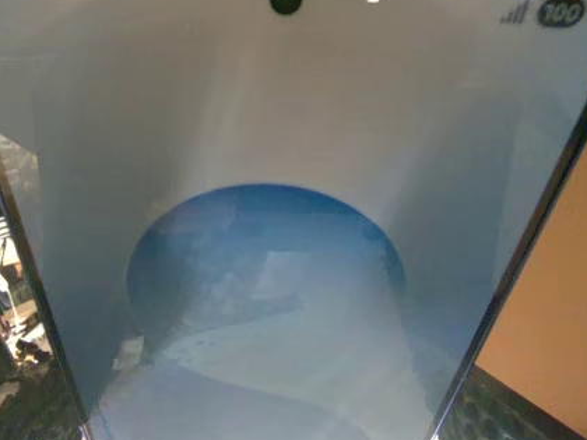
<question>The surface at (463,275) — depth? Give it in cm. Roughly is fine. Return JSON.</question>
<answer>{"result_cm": 8}</answer>
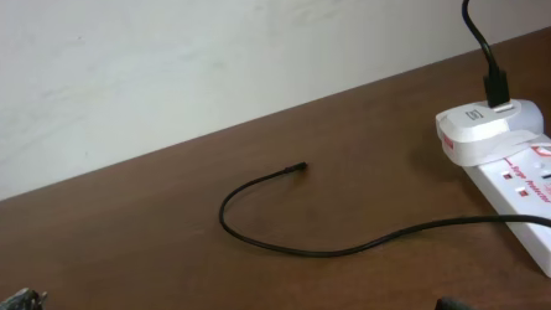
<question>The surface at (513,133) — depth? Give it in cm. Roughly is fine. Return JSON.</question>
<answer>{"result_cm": 33}</answer>
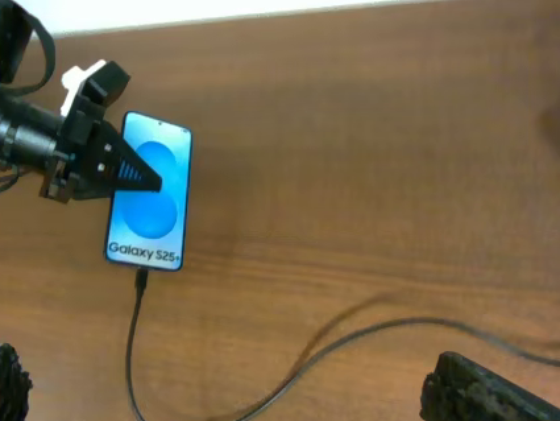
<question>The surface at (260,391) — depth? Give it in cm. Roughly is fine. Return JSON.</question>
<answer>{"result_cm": 37}</answer>
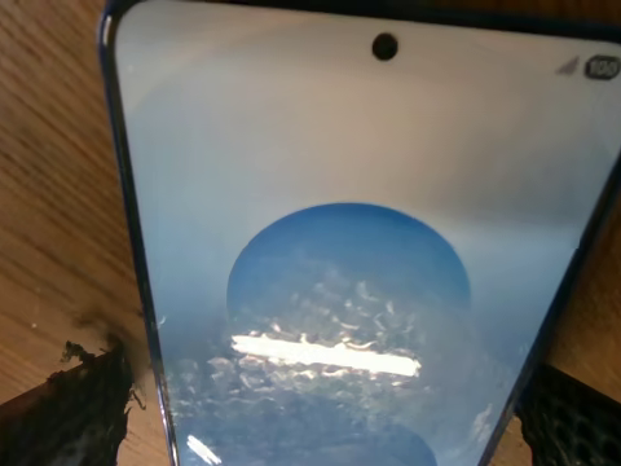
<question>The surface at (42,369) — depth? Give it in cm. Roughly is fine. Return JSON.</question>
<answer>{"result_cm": 10}</answer>
